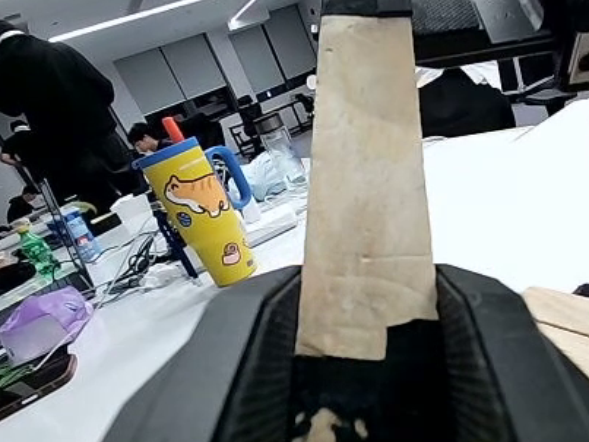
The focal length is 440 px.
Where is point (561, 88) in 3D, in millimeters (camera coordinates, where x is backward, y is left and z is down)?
(-155, -99, -50)

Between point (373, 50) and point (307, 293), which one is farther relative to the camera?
point (373, 50)

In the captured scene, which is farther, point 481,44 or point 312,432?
point 481,44

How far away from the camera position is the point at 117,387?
510 millimetres

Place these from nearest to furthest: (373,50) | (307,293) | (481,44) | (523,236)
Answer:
(307,293)
(373,50)
(481,44)
(523,236)

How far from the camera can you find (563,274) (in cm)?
32.7

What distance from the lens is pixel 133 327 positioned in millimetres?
674

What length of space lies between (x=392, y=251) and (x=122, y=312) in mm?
749

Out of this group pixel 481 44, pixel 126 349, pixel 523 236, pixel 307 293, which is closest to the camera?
pixel 307 293

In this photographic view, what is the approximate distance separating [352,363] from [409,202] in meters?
0.04

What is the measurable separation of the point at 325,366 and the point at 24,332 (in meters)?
0.76

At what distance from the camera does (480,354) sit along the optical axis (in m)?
0.06

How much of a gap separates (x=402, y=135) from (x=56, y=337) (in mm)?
748

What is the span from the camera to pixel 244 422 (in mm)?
60

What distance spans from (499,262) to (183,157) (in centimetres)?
41.9

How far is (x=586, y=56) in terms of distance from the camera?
14.2 cm

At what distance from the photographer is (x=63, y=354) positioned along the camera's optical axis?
2.178 ft

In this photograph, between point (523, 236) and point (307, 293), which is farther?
point (523, 236)

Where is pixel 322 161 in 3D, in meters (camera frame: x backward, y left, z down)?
(-0.109, -0.007, -0.014)

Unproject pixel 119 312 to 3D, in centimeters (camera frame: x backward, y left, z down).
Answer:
(-77.4, 28.3, 15.2)

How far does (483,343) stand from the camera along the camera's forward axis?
2.44 inches

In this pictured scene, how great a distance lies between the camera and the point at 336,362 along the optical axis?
84mm

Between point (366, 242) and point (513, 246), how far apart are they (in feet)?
1.18
